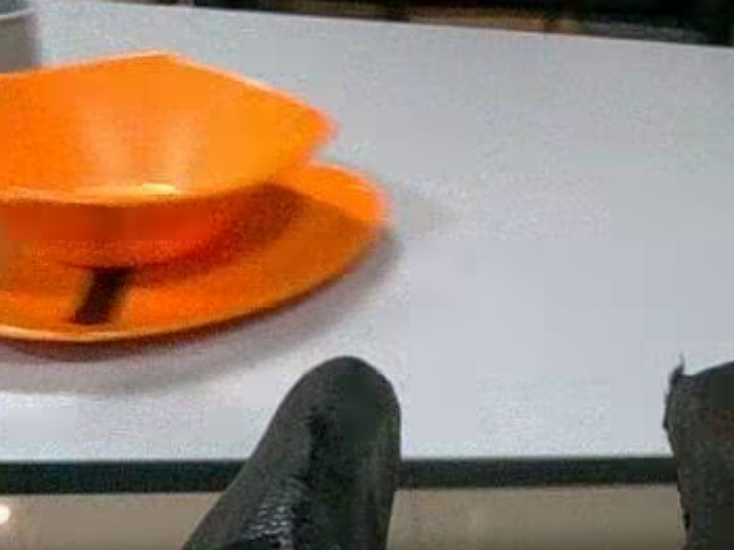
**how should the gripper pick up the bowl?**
pinch the rim gently, keep it level

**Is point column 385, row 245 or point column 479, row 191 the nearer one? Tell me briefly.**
I'd say point column 385, row 245.

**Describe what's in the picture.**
An orange angular bowl sits on a matching orange plate on a pale surface, with two dark gripper fingers at the bottom and part of a greyish object at the top left.

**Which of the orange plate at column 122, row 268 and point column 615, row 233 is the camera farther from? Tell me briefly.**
The farther one is point column 615, row 233.

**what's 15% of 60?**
15% of 60 is 9.

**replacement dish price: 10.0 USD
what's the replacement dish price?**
10.0 USD

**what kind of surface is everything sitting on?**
a white tabletop with a dark edge

